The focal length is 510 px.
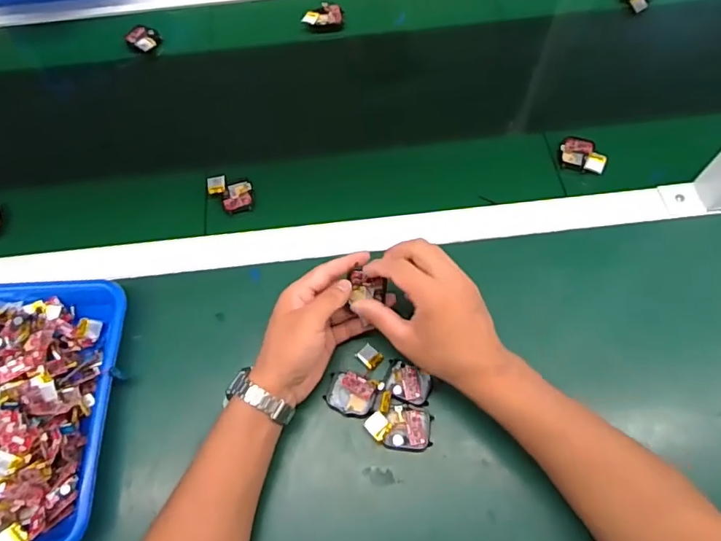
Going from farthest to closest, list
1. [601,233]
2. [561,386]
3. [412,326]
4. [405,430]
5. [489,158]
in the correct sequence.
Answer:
1. [489,158]
2. [601,233]
3. [561,386]
4. [405,430]
5. [412,326]

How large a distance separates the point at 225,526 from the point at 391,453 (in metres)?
0.15

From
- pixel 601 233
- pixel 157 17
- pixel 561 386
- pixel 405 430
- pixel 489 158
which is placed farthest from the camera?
pixel 157 17

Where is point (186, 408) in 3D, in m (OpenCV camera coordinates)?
(-0.170, 0.135, 0.497)

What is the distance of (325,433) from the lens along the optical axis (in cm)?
46.2

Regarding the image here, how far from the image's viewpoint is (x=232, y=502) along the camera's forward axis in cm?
39.7

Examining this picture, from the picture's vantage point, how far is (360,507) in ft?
1.45

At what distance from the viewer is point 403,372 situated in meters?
0.48

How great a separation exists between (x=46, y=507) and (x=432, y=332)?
0.36 meters

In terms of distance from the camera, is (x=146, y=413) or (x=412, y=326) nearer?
(x=412, y=326)

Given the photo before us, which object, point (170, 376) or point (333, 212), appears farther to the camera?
point (333, 212)

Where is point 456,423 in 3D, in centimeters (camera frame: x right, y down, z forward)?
(8.7, 14.0, 46.4)

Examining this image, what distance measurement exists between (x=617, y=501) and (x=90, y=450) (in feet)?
1.41

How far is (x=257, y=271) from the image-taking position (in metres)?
0.54

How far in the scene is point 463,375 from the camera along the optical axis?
405mm

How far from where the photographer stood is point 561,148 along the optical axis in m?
0.59

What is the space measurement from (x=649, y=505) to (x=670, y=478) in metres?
0.03

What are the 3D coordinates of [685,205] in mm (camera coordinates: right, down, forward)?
(351, -70, 549)

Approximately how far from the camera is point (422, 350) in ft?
1.35

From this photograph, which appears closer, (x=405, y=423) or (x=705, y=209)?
(x=405, y=423)

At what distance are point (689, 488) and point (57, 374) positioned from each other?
53.9 centimetres

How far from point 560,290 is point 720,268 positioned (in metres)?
0.16

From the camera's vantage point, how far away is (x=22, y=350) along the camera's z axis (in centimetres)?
46.3
